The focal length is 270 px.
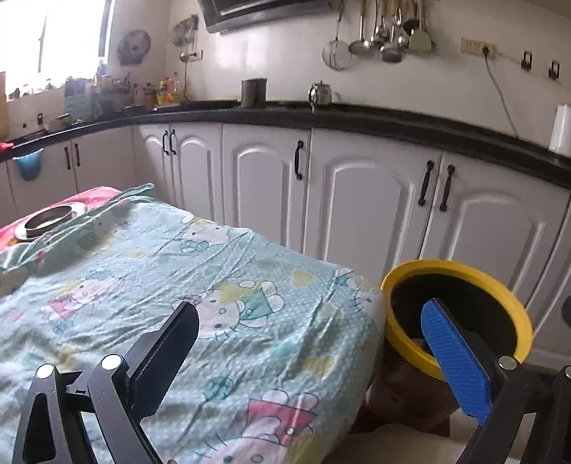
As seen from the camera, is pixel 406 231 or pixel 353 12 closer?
pixel 406 231

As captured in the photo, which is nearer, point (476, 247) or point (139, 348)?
point (139, 348)

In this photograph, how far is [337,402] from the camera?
192mm

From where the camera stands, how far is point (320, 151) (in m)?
0.80

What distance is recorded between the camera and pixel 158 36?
1.67m

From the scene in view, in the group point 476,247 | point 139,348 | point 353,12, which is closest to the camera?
point 139,348

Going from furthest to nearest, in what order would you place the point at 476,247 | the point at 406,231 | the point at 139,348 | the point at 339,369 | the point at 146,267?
the point at 406,231 > the point at 476,247 > the point at 146,267 > the point at 339,369 > the point at 139,348

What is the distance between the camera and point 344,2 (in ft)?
3.26

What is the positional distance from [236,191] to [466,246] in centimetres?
84.2

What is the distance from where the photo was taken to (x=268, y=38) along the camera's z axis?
131.2 centimetres

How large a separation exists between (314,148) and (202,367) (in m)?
0.72

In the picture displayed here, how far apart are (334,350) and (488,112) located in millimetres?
1195

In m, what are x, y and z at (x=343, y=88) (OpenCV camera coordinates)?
(0.277, -0.716, 1.208)

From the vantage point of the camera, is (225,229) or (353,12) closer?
(225,229)

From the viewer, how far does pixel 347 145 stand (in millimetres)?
749

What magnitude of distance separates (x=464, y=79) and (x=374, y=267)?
0.91m

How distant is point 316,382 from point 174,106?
4.512 feet

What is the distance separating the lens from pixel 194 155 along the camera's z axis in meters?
1.16

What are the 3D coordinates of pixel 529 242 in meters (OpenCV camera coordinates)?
(0.648, 0.028, 0.515)

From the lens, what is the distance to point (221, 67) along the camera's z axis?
5.173ft

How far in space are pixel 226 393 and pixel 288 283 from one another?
0.17 m

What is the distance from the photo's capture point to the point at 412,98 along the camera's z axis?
3.421 feet

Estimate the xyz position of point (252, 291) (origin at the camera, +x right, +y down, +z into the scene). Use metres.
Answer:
(-0.040, 0.070, 0.321)
